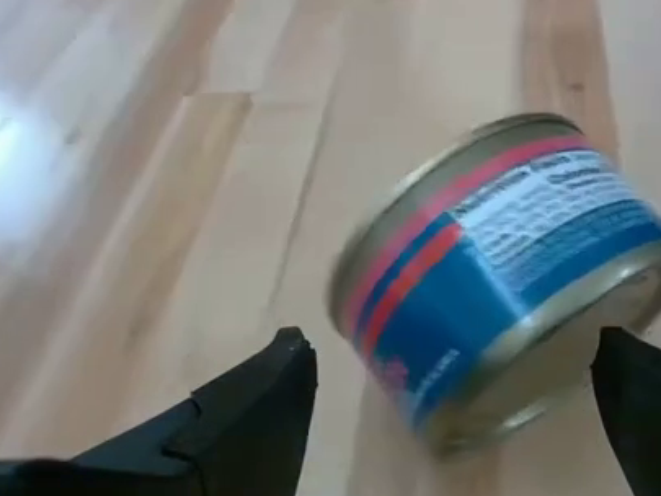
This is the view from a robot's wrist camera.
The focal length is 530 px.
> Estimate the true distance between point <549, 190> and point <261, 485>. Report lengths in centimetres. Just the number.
7.8
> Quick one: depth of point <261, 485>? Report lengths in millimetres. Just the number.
78
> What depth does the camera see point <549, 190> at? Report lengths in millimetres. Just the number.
106
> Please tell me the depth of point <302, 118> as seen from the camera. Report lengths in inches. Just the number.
10.6
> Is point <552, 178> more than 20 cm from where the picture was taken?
No
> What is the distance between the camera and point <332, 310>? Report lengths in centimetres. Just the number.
13.0
